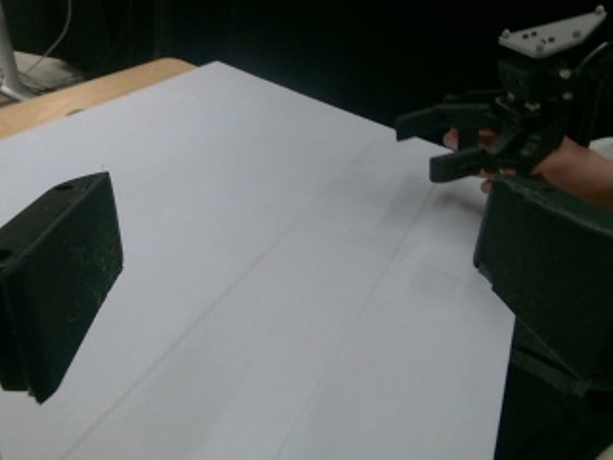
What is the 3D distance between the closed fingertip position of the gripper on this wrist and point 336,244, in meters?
0.278

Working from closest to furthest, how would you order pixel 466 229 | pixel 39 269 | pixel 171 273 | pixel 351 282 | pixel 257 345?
pixel 39 269, pixel 257 345, pixel 171 273, pixel 351 282, pixel 466 229

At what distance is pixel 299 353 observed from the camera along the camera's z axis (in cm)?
28.5

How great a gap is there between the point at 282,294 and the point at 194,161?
19.5cm

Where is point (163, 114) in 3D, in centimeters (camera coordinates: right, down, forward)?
(-17.8, -14.5, 50.4)

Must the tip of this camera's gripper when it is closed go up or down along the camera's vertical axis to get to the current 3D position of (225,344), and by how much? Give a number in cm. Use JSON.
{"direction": "down", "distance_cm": 8.2}

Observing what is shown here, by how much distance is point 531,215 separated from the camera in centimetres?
8.4

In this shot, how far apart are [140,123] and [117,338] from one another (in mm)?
301

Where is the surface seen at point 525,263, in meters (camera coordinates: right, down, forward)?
(0.043, 0.007, 0.086)

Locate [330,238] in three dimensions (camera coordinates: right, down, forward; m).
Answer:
(0.021, 0.008, 0.388)

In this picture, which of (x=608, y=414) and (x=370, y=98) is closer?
(x=608, y=414)

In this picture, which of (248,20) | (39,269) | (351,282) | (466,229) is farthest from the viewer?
(248,20)

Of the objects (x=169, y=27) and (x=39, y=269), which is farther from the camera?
(x=169, y=27)

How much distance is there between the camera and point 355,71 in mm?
1243

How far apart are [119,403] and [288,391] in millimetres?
100

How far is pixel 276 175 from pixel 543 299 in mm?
385

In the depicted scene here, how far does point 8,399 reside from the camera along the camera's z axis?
0.708ft

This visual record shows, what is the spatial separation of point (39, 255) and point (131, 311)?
236 millimetres

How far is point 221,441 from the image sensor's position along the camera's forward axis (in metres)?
0.228

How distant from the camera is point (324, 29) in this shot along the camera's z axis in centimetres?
125.2

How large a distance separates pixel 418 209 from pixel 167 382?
0.316 m

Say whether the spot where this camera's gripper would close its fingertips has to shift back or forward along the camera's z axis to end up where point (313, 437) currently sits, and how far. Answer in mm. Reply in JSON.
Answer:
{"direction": "forward", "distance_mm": 134}

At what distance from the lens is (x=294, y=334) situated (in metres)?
0.296

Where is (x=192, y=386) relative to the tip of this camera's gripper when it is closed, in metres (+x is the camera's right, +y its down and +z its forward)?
(-0.065, 0.100, 0.140)

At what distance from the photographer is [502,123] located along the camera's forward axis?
0.392m

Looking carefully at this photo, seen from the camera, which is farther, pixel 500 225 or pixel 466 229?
pixel 466 229

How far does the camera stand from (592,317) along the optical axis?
0.072m
